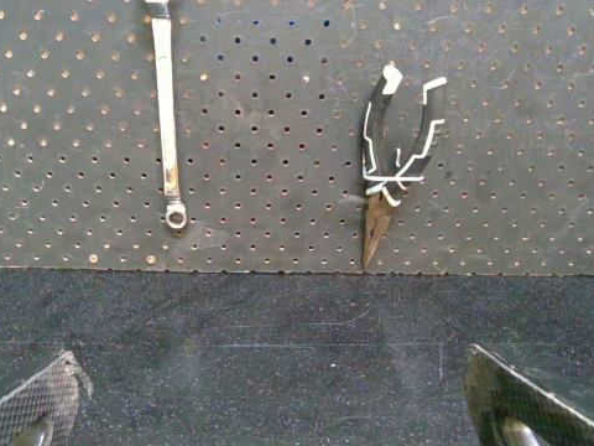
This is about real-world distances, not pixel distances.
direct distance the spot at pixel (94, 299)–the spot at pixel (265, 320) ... 14.6 cm
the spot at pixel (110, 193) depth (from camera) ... 33.0 cm
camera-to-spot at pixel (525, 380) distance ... 7.8 cm
